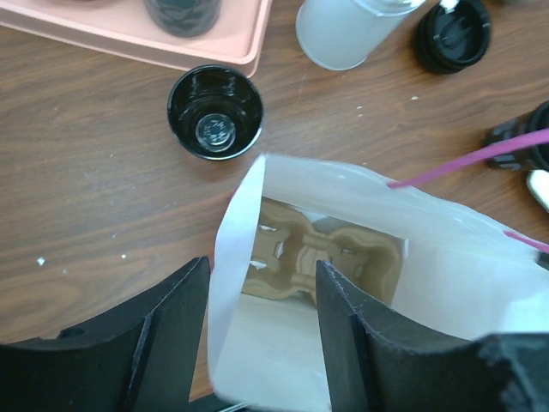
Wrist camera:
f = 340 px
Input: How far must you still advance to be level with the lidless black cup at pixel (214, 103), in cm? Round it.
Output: about 26 cm
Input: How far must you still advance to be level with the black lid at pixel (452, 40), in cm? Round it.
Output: about 37 cm
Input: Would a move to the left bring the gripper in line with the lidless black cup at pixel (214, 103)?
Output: yes
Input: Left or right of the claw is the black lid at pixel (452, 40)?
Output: right
